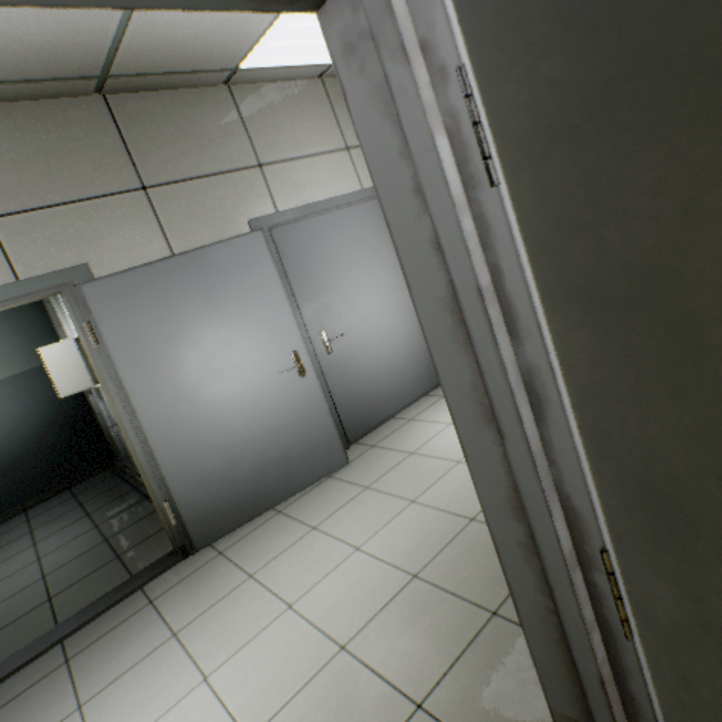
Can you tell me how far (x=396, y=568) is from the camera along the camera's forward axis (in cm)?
275

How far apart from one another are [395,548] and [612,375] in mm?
2463

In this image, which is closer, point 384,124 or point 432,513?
point 384,124

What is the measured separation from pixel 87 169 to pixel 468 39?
3442 mm

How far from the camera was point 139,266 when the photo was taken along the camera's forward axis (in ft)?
10.9

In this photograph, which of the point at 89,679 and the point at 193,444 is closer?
the point at 89,679

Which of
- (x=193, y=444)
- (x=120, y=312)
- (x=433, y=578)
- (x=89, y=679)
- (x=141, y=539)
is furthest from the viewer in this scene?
(x=141, y=539)

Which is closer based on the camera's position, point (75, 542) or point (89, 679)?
point (89, 679)

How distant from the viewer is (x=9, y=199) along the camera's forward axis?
301 cm

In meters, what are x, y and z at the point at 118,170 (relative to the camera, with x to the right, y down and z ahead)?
(-1.74, -1.37, 3.39)

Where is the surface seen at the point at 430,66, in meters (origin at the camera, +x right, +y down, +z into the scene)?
(0.10, -0.44, 0.69)

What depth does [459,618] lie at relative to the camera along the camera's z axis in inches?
89.8

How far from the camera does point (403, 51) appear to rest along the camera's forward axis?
68 cm

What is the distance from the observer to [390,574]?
272 cm

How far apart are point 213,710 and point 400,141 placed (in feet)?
8.25

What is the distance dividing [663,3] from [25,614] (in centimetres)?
476

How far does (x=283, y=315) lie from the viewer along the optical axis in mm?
3818

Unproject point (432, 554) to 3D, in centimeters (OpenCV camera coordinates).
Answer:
(38, 103, 275)

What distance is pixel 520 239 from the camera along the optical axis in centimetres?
72

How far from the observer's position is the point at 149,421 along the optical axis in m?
3.41

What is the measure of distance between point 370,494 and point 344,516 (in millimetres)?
259

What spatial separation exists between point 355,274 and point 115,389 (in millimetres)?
2298

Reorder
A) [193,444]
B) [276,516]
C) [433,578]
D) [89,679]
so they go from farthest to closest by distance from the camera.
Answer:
1. [276,516]
2. [193,444]
3. [89,679]
4. [433,578]
